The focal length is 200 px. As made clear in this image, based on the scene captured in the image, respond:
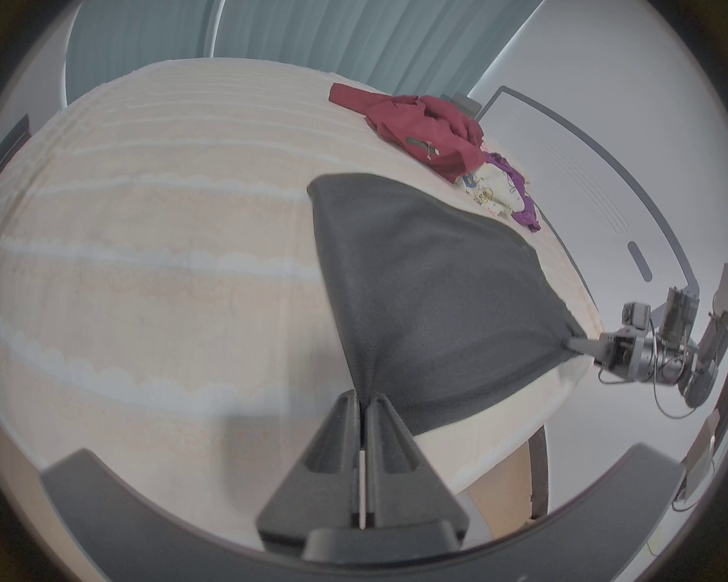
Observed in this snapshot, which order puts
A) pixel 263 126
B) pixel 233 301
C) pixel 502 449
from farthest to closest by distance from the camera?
1. pixel 263 126
2. pixel 502 449
3. pixel 233 301

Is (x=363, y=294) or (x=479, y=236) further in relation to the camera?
(x=479, y=236)

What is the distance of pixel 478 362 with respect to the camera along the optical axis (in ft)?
0.427

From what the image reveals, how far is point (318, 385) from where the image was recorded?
9.3 centimetres

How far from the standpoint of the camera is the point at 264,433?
0.073 m

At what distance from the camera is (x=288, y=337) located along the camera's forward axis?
99 mm

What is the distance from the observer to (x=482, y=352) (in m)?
0.134

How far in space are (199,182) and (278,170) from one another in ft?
0.232

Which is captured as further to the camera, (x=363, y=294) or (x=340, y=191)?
(x=340, y=191)

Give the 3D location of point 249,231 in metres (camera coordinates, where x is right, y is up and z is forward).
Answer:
(-0.077, 0.040, 0.120)

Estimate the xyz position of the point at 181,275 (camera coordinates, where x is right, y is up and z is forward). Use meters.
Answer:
(-0.103, 0.009, 0.088)

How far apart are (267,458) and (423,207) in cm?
20.5

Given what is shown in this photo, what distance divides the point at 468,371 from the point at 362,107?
0.505 meters

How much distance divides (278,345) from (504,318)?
0.184 meters

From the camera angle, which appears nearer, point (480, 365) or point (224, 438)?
point (224, 438)

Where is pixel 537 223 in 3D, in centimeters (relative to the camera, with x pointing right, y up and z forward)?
(49.3, 19.1, 44.0)

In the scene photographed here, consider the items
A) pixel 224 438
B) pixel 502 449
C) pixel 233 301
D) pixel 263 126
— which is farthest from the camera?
pixel 263 126

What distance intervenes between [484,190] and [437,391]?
14.63 inches

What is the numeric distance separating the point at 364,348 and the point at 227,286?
0.273ft

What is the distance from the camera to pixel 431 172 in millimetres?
300

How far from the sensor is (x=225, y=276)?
0.099 metres

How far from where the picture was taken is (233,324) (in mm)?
90

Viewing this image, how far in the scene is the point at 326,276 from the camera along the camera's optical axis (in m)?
0.122
